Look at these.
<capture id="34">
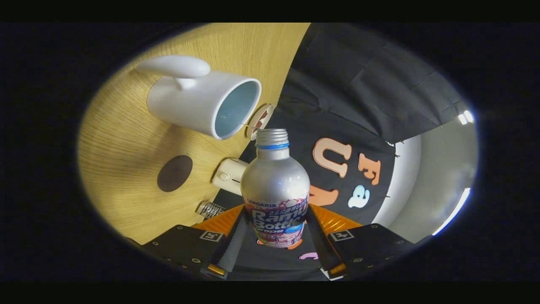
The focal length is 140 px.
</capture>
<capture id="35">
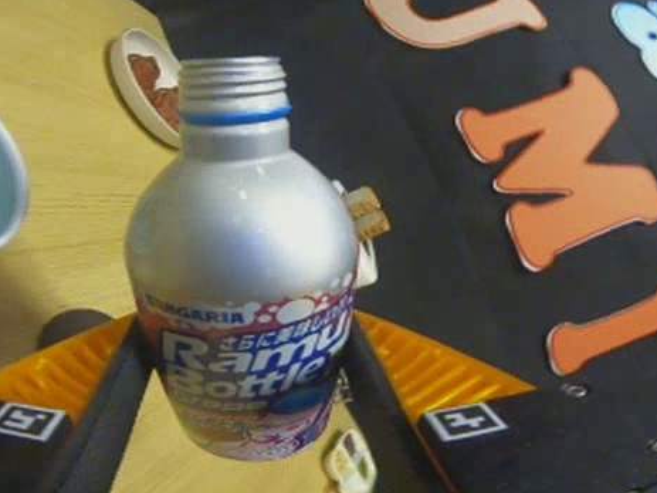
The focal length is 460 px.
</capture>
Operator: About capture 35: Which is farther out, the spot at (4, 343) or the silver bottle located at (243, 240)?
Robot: spot at (4, 343)
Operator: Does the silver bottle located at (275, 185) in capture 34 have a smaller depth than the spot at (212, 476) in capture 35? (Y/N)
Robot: Y
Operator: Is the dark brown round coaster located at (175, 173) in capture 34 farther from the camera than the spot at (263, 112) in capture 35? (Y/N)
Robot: Y
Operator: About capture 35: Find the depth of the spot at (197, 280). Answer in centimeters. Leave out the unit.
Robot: 10.3
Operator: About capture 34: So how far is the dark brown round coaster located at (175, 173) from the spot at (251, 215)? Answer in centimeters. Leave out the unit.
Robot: 18.5
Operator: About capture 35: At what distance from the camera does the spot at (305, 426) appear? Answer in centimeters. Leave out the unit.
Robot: 14.9
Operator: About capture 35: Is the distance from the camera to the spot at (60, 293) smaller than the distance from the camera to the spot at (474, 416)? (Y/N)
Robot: N
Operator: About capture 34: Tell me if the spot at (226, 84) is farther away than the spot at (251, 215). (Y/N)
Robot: N
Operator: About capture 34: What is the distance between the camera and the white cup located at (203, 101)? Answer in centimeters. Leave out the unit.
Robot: 7.9
